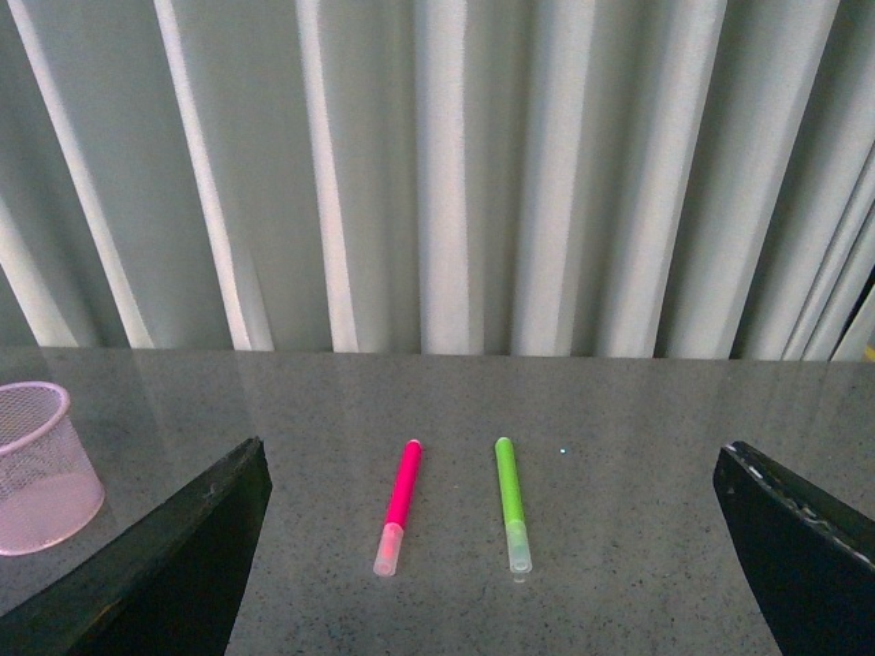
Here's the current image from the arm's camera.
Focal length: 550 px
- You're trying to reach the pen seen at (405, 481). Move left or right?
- left
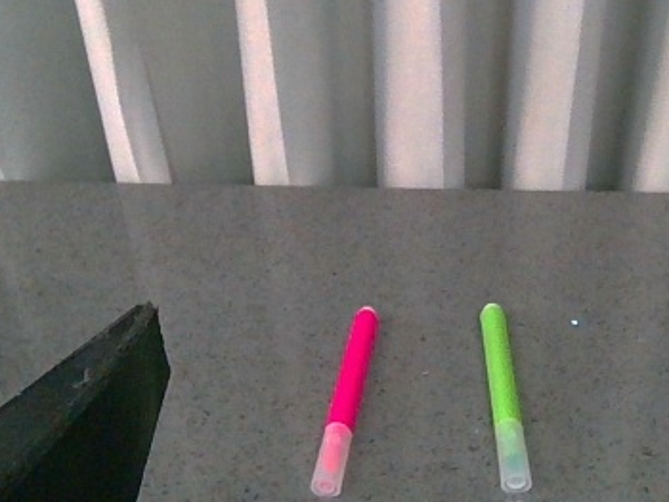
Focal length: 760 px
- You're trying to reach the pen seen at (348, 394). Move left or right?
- left
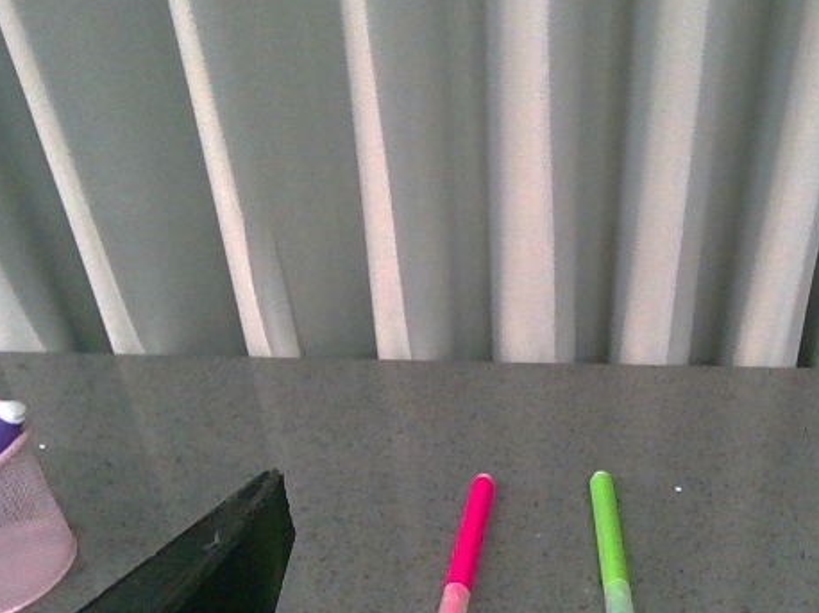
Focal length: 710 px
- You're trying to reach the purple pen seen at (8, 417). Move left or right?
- left
